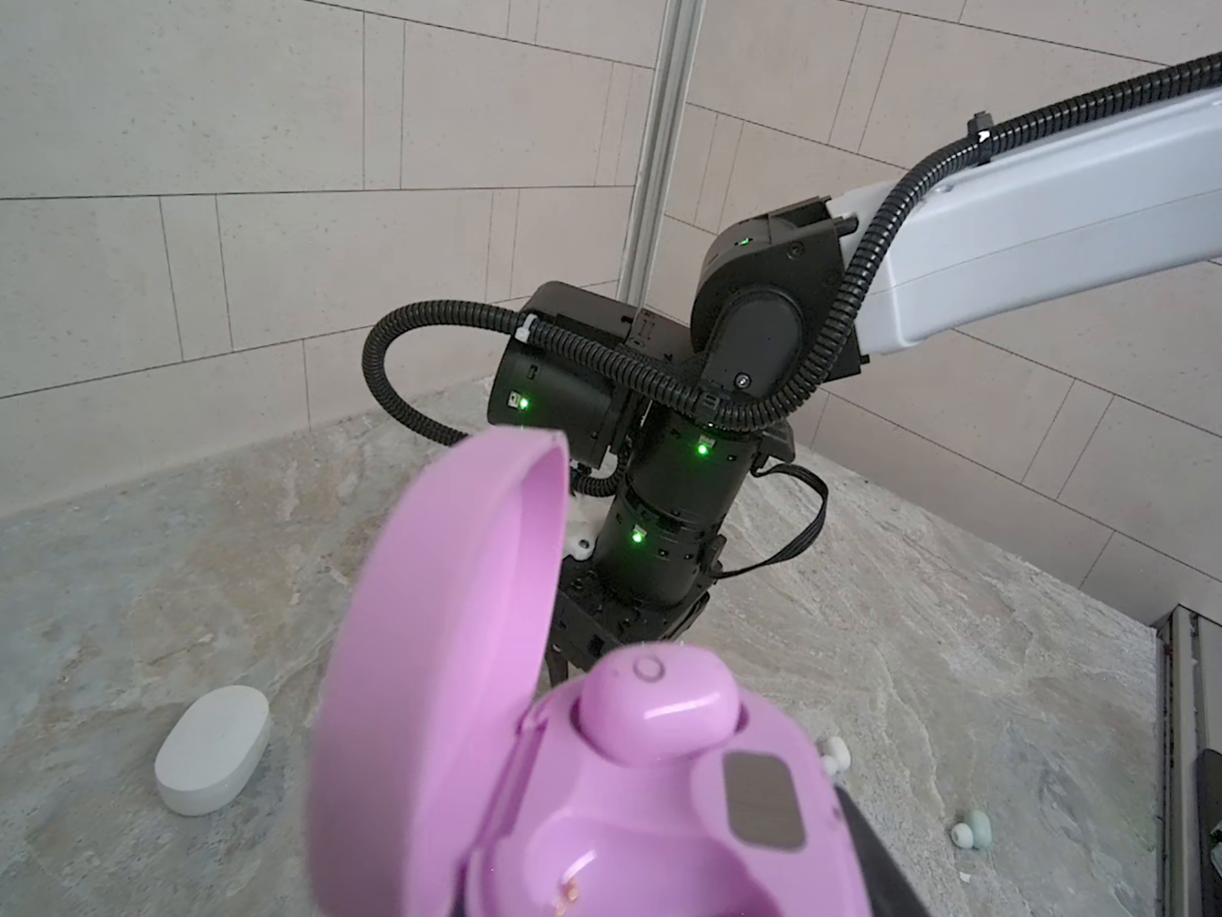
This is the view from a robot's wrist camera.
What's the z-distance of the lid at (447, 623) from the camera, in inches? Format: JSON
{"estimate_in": 2.6}

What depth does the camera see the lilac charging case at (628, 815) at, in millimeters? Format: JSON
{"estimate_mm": 73}

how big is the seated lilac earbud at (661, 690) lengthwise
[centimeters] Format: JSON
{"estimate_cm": 2.1}

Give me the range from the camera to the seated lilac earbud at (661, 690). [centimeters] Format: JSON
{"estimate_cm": 8.5}

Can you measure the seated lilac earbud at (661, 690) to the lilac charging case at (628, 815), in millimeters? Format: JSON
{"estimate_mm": 15}

